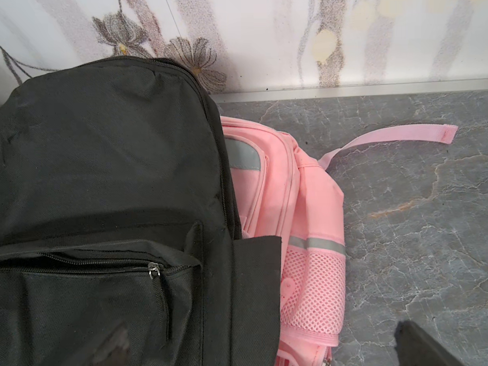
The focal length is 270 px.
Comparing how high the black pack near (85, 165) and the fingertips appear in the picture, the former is higher.
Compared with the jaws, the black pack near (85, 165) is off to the left.
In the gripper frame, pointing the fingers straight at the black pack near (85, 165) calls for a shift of 18.2 centimeters left and 2.2 centimeters down.
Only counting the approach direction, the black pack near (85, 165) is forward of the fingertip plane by 19.4 centimeters.
